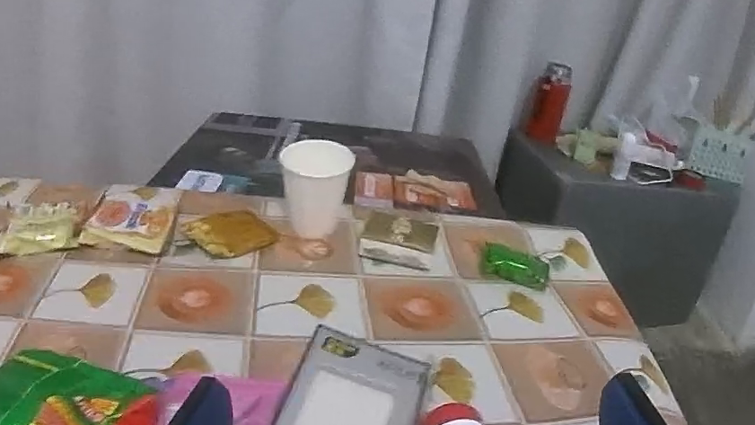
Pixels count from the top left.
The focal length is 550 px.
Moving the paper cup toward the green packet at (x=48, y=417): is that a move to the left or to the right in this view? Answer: Left
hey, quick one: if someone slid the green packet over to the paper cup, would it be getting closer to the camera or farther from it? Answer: Farther
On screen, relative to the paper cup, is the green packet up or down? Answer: Down
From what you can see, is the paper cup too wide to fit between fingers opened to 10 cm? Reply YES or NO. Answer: NO
